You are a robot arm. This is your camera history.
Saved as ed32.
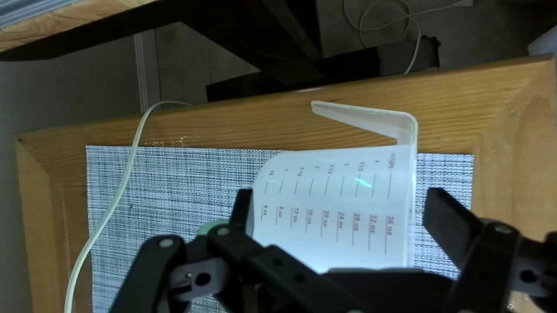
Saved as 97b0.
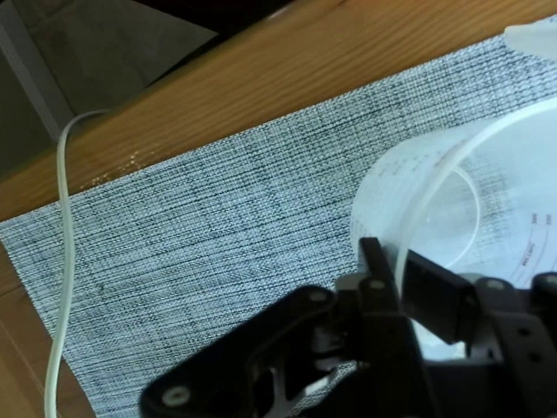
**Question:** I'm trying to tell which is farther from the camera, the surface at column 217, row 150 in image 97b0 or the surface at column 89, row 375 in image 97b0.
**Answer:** The surface at column 89, row 375 in image 97b0.

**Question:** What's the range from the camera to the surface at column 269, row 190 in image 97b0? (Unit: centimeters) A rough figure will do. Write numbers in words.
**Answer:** Thirty centimetres.

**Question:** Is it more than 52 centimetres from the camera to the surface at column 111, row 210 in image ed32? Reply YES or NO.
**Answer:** NO.

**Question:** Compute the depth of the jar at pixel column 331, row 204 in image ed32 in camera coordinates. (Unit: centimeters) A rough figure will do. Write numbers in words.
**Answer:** Twenty-two centimetres.

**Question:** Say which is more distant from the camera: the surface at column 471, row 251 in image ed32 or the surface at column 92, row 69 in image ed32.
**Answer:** The surface at column 92, row 69 in image ed32.

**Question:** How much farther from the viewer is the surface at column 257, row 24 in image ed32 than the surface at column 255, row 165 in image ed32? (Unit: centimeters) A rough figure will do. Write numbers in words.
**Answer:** Seven centimetres.

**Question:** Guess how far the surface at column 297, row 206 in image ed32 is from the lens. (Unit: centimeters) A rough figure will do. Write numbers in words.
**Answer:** Twenty-three centimetres.

